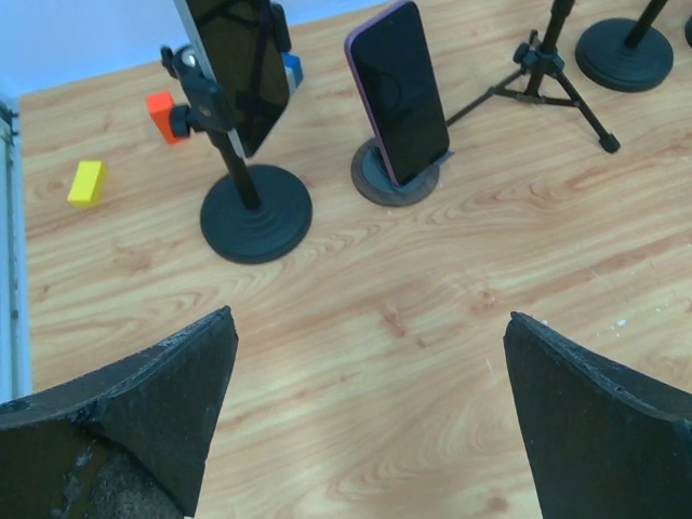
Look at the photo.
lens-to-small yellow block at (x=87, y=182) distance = 50 centimetres
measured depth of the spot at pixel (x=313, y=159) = 51 centimetres
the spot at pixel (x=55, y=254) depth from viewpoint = 48 centimetres
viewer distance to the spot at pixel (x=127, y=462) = 8 centimetres
